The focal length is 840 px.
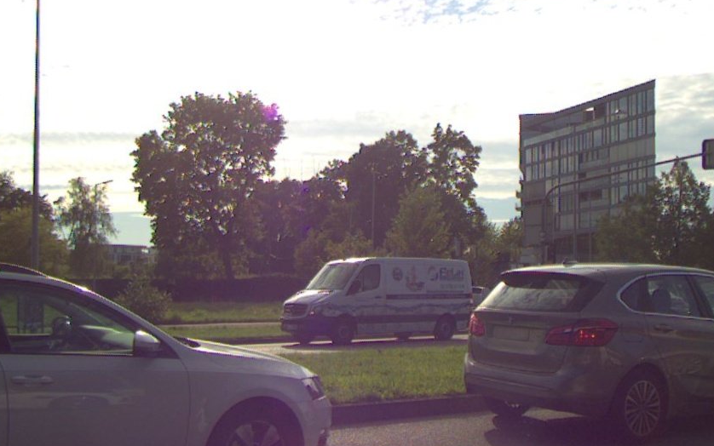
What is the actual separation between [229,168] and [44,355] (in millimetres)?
74037

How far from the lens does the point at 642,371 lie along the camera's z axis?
24.8 ft

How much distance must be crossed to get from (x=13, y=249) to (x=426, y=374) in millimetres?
74350

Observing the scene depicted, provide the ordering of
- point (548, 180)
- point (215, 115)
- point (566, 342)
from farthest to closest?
point (215, 115)
point (548, 180)
point (566, 342)

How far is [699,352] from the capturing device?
8059mm

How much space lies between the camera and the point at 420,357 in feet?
39.0

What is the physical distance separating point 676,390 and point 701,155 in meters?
23.0

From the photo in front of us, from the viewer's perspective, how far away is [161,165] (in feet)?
255

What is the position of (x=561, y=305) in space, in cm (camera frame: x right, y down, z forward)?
(177, 69, 737)

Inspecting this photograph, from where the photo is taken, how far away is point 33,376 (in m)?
4.46

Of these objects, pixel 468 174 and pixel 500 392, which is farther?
pixel 468 174

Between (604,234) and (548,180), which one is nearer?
(548,180)

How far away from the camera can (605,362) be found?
7243 millimetres

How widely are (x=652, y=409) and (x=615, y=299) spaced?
5.20ft

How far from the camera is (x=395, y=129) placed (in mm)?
80512

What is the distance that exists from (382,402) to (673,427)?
109 inches

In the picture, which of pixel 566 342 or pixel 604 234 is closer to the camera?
pixel 566 342

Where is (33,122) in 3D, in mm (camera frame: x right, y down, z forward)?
(-8474, -2523, 21692)

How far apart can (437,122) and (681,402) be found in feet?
237

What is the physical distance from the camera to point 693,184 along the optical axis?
266 feet

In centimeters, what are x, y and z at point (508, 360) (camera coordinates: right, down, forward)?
(139, 123, 779)

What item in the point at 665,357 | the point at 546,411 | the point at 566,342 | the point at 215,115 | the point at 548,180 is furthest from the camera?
the point at 215,115

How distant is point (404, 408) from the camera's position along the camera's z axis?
28.2 feet
